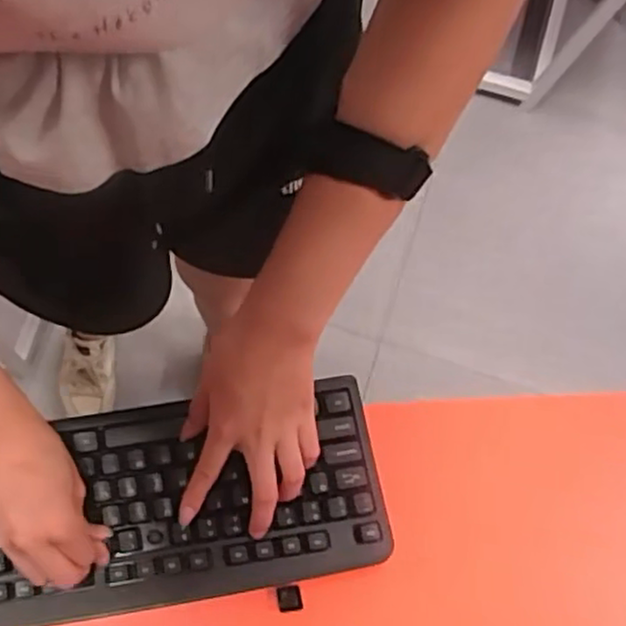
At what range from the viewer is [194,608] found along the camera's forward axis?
48.5 cm

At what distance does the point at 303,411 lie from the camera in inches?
18.20

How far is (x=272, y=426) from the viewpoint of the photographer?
0.450 metres

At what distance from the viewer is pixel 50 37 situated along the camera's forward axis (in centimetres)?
28.1

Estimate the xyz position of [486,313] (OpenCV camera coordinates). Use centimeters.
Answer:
(33.8, 1.0, 152.0)

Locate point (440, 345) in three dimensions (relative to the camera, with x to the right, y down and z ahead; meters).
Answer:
(0.249, 0.076, 1.503)

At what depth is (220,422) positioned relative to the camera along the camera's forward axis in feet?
1.463

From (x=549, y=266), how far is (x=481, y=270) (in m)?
0.127

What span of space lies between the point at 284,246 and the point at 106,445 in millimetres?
205

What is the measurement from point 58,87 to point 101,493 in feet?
0.876

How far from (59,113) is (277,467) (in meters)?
0.255

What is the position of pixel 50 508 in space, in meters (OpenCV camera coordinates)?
(-0.158, 0.118, 0.386)

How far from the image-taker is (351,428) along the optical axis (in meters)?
0.525

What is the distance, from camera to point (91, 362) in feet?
3.950

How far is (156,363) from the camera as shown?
51.25 inches

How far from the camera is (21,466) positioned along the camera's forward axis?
1.261 feet

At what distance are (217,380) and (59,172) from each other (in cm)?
16.1
